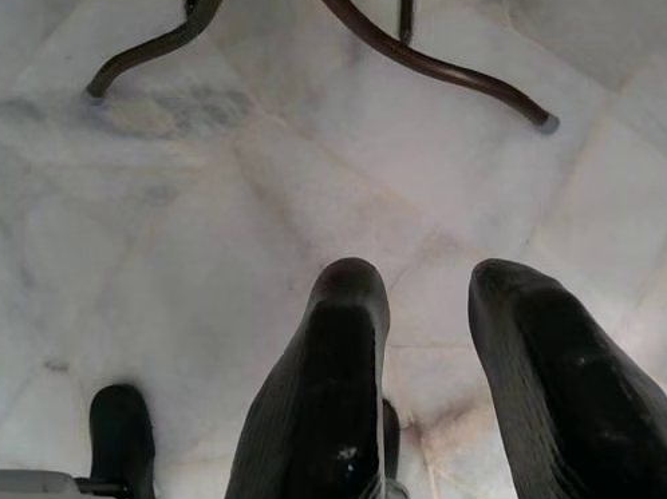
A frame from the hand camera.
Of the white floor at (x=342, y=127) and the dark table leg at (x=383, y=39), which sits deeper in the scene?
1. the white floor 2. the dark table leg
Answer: 1
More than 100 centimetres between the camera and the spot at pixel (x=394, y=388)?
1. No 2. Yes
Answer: 1
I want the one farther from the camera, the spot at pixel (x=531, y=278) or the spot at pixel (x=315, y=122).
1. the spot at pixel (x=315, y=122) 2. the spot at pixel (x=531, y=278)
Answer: 1
